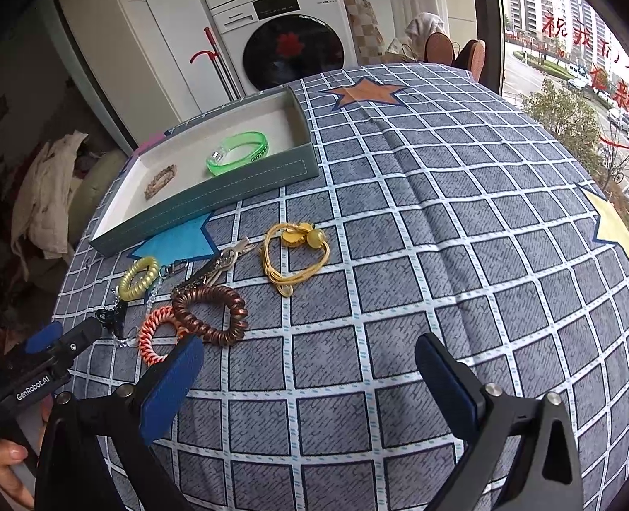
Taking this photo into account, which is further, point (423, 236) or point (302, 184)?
point (302, 184)

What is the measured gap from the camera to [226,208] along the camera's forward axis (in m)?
0.23

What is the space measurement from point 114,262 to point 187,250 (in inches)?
4.96

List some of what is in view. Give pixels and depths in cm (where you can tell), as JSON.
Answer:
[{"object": "yellow cord bracelet", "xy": [295, 254]}, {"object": "braided brown bracelet", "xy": [161, 181]}, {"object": "green bangle", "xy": [237, 153]}, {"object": "orange coil", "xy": [154, 340], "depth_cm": 16.3}, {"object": "brown coil", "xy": [210, 312], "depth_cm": 16.8}, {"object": "yellow coil ring", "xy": [138, 277]}]

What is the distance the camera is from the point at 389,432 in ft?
0.34

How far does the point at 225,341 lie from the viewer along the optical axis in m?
0.14

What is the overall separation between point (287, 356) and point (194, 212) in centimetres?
16.9

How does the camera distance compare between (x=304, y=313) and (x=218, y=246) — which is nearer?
(x=304, y=313)

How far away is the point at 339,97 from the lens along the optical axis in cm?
33.3

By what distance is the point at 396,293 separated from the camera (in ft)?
0.47

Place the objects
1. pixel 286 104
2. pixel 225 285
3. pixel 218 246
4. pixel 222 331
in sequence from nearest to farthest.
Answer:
pixel 222 331, pixel 225 285, pixel 218 246, pixel 286 104

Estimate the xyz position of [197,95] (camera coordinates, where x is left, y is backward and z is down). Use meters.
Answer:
(0.604, -1.043, -0.851)

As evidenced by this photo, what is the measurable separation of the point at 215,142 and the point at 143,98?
33.79 inches

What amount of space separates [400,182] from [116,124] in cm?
124.9

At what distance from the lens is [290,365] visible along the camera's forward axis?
0.13 metres

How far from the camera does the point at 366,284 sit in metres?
0.15

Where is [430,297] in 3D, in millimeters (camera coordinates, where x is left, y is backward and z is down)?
(-68, -138, 24)

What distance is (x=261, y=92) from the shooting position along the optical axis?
43.5cm
